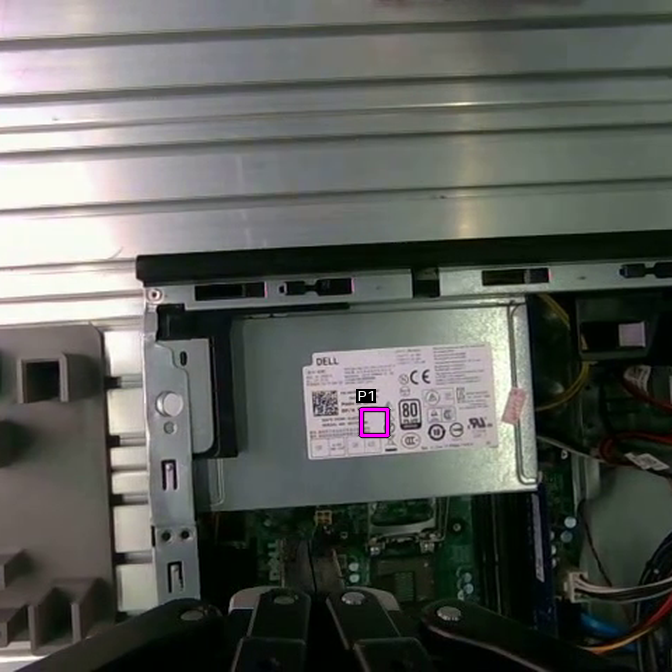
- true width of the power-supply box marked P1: 7.8 cm
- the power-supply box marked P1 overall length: 11.8 cm
